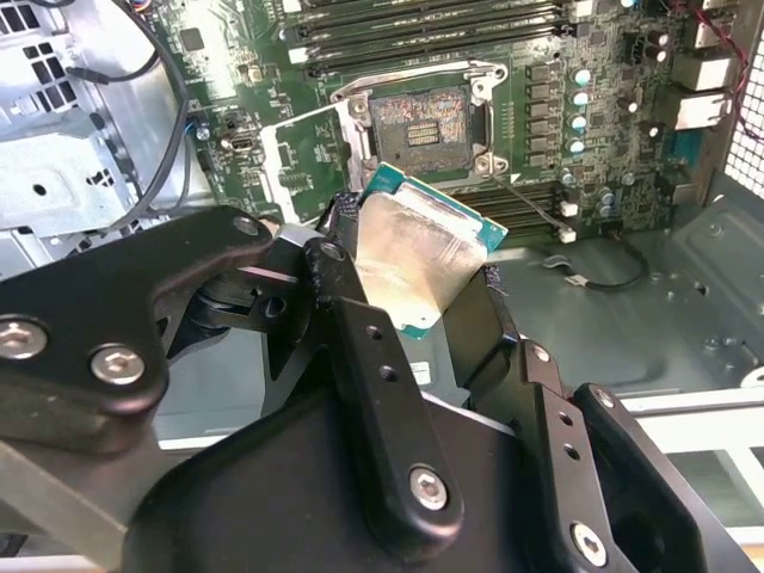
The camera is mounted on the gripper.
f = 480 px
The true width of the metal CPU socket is 5.8 cm.
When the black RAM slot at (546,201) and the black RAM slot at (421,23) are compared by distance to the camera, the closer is the black RAM slot at (421,23).
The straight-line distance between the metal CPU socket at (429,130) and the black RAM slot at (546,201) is 9.2 cm.
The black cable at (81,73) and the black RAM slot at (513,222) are 28.4 cm apart.
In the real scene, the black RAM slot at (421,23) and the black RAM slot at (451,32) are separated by 1.7 cm, point to point.
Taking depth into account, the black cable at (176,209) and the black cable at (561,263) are 27.1 cm apart.
